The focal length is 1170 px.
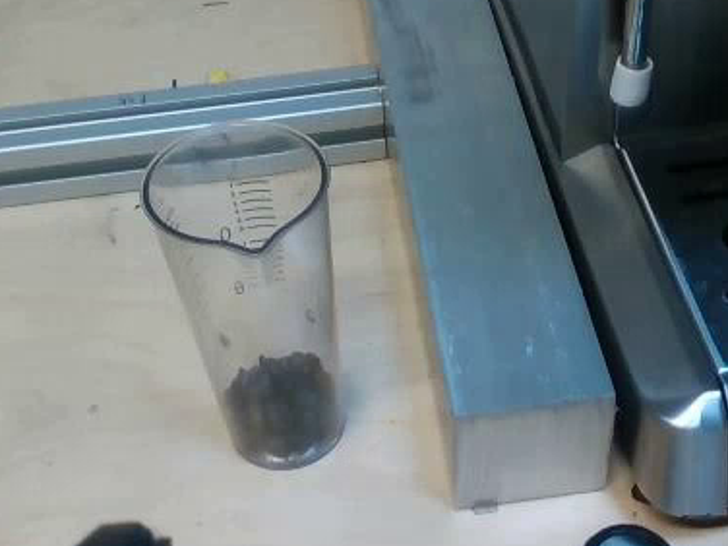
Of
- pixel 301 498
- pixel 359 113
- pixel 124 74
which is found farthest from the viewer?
pixel 124 74

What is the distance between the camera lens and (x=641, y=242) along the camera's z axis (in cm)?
38.9

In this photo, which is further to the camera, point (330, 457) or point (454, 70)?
point (454, 70)

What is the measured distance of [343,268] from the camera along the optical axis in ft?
1.53

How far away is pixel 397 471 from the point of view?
1.297 feet

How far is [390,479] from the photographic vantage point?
39.3cm

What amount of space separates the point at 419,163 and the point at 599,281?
0.281ft

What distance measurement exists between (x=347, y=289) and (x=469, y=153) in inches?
2.86

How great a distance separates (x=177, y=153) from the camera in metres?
0.35

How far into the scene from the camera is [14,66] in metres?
0.58

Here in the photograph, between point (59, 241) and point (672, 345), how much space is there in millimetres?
258

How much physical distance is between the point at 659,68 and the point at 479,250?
0.290 feet

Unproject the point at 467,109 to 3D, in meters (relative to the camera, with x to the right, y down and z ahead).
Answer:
(0.040, -0.062, 0.450)

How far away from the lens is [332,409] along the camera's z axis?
1.291 ft

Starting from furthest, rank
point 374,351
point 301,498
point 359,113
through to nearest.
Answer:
point 359,113 → point 374,351 → point 301,498

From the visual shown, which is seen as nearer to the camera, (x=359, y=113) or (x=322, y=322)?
(x=322, y=322)

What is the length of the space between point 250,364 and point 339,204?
15.0cm

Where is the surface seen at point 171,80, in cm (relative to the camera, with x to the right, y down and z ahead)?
(-9.0, -9.0, 56.2)

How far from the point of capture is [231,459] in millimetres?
405

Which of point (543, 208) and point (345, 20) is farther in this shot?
point (345, 20)

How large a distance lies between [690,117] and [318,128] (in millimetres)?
156

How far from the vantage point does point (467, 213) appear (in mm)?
410

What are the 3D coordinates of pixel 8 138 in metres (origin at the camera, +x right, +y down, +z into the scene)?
(-0.144, -0.054, 0.492)
